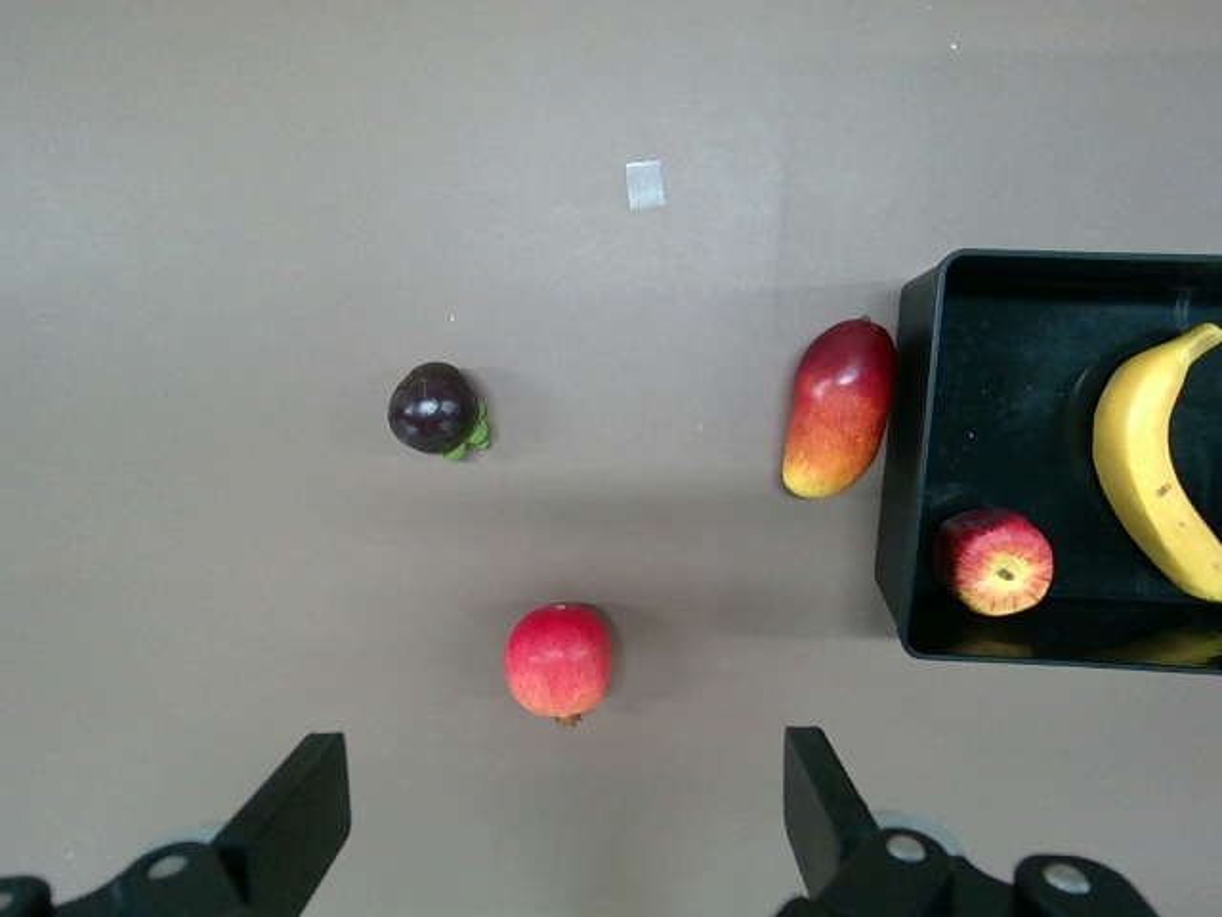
From the camera, how far is the banana at 1131,447 (inches)? Just the number. 18.6
what is distance of the box to the camera
(Unit: inches) Just the number. 19.7
Looking at the plain red fruit at 558,650, how wide is it (inches)? Just the number. 2.9
Depth of the plain red fruit at 558,650 from the viewer (inches)? Just the number. 19.6
